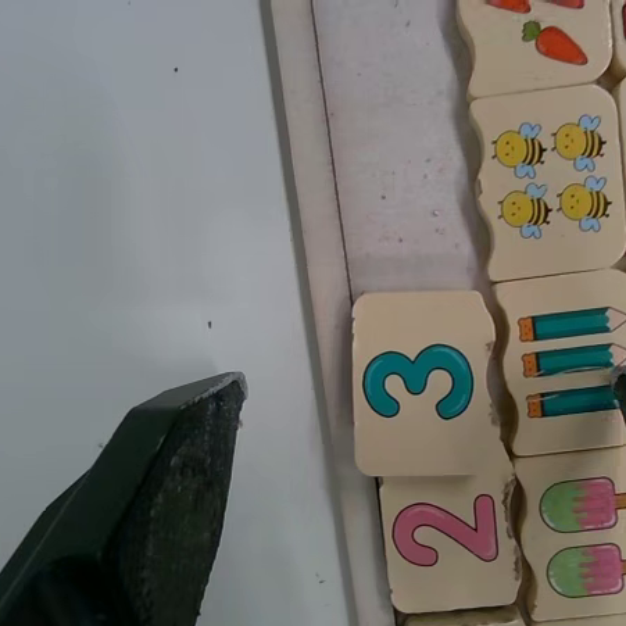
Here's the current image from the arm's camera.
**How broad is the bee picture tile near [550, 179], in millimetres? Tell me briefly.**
Just about 28 millimeters.

